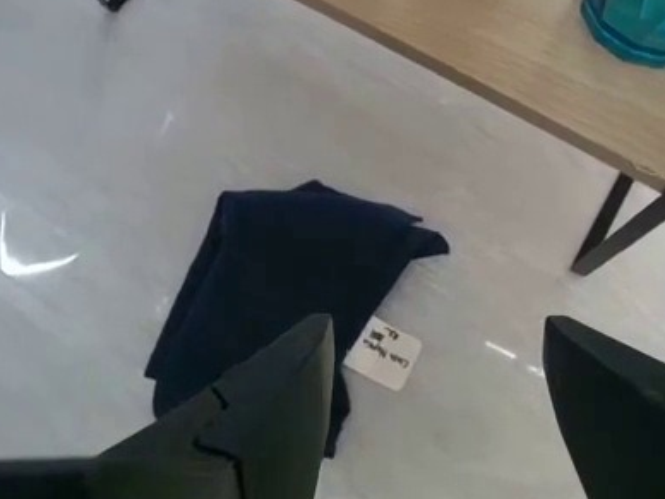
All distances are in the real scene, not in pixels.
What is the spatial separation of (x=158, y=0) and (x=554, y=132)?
349mm

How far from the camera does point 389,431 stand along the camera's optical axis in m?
0.344

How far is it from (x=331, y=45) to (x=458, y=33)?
0.198 meters

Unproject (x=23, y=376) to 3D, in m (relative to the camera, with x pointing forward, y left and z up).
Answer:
(0.382, 0.197, -0.081)

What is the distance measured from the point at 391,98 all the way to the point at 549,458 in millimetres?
267

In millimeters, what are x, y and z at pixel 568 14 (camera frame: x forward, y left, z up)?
(241, -107, 107)

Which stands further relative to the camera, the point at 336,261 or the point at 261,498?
the point at 336,261

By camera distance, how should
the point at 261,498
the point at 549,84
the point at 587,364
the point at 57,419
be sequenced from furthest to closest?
the point at 57,419 > the point at 549,84 > the point at 587,364 > the point at 261,498

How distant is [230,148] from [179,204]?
54 mm

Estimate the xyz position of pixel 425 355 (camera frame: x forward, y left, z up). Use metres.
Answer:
(0.353, -0.060, -0.068)

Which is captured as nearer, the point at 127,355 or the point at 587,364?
the point at 587,364

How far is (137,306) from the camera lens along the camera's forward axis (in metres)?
0.386

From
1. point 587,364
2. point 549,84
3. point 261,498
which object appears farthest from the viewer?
point 549,84

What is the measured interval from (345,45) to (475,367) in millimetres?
256

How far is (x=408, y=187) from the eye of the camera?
38.6 cm

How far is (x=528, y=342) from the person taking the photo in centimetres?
34.8

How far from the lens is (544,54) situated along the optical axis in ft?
0.777

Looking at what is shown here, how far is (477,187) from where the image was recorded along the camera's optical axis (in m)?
0.381

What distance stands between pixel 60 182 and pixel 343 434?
0.265m

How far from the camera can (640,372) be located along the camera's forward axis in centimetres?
7.6

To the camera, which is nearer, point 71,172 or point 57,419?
point 57,419

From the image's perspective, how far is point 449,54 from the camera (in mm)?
242

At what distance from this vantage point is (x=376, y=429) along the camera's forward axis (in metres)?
0.345
